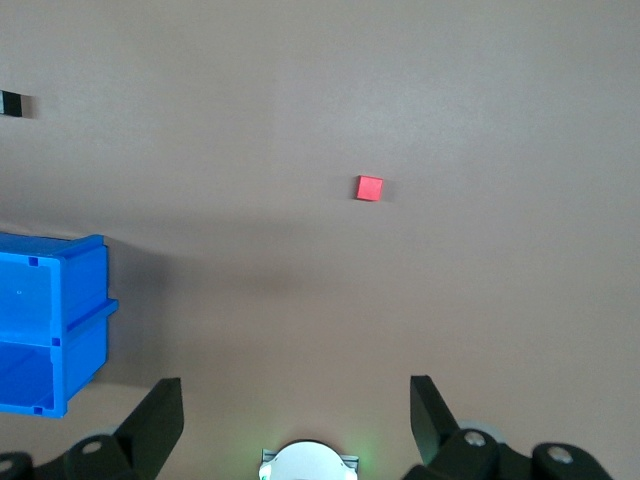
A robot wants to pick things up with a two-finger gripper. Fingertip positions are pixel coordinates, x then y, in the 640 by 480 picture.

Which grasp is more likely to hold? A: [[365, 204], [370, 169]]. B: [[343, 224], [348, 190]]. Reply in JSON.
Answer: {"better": "A", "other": "misses"}

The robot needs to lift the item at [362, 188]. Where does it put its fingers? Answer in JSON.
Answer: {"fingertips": [[351, 184], [385, 191]]}

